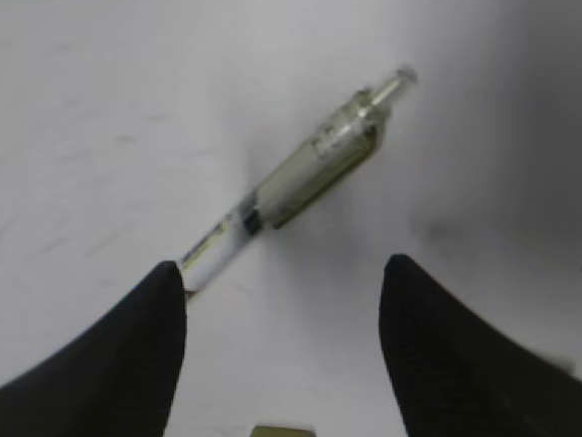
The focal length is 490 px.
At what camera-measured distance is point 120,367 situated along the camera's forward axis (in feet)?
0.255

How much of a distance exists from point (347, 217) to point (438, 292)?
41 millimetres

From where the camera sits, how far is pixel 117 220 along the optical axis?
0.498ft

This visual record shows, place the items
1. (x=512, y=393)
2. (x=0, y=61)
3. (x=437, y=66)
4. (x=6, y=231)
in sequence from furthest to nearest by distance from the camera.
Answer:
(x=6, y=231) → (x=0, y=61) → (x=437, y=66) → (x=512, y=393)

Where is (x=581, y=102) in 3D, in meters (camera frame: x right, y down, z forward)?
(0.067, -0.027, 0.115)

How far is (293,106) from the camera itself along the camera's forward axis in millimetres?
128

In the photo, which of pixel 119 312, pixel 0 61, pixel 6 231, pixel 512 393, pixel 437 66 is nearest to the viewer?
pixel 512 393

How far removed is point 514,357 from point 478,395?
13 mm

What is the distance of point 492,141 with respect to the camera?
12.2 centimetres

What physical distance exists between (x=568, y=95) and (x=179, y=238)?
11.0 cm

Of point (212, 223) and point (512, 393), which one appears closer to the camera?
point (512, 393)

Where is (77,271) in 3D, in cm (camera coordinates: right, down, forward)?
(-7.0, 1.7, 16.3)

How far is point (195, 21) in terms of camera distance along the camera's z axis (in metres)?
0.124

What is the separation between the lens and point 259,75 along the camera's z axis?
4.98 inches

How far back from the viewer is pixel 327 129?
0.128 m

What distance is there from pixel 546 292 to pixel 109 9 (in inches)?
5.44

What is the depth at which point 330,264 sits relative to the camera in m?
0.144

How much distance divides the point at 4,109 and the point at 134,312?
0.299 ft

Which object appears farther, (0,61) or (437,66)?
(0,61)

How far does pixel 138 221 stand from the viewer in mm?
150

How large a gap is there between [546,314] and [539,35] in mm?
74

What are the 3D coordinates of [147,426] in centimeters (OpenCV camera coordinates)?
(-2.7, 3.9, 9.4)
